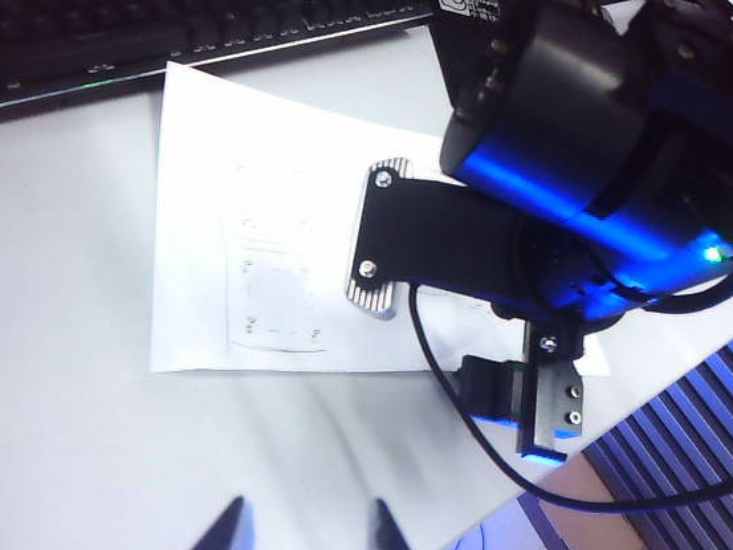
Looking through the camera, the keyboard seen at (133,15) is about 0.371 metres away.
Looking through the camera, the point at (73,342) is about 0.289 metres away.
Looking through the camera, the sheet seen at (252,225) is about 0.365 metres away.
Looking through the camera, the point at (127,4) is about 0.374 metres away.
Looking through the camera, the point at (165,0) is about 0.387 metres away.
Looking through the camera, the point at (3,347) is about 0.276 metres away.
